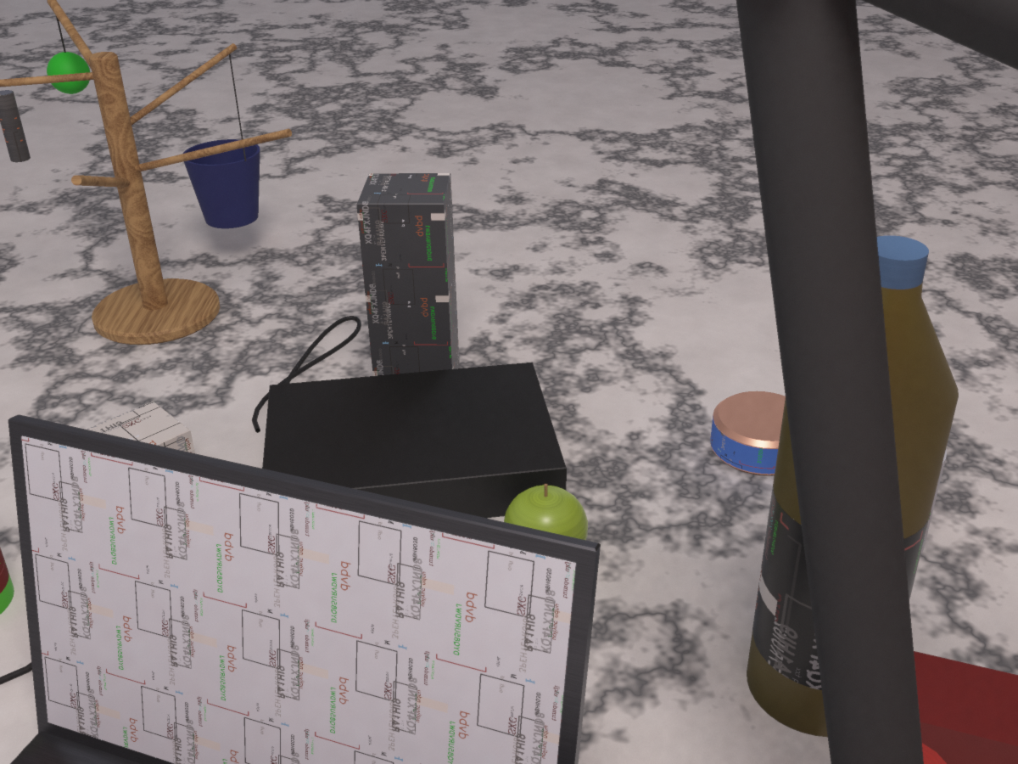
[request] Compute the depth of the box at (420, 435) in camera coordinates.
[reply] 88.0 cm
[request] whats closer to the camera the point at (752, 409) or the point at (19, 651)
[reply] the point at (19, 651)
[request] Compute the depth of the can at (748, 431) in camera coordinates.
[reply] 89.1 cm
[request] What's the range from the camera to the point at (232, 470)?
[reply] 55.5 cm
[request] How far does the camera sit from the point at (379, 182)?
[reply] 93.7 cm
